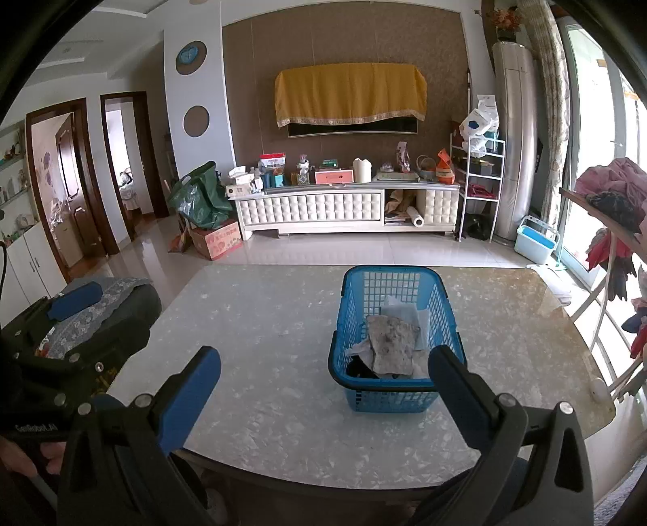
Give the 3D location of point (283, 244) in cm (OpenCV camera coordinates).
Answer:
(-30.8, -23.1, 178.1)

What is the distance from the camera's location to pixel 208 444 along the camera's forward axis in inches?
11.55

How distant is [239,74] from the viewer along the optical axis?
4.703 ft

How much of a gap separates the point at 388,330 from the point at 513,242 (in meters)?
1.833

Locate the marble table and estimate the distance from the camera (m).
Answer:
[263, 336], 0.499 m

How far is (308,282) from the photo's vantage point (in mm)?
652

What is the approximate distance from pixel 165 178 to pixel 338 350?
357.9 centimetres

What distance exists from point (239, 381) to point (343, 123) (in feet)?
5.875

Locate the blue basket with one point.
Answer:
(394, 395)

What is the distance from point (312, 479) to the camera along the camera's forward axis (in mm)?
255

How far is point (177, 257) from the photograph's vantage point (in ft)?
5.938

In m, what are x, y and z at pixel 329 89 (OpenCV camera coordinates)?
(0.026, -1.360, 1.434)

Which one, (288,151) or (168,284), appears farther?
(288,151)

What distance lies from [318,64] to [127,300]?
1931mm

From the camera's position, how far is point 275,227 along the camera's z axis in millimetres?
1823

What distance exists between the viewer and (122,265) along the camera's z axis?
1826 mm

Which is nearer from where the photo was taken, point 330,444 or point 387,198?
point 330,444

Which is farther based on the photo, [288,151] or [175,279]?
[288,151]

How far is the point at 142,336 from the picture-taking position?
102mm
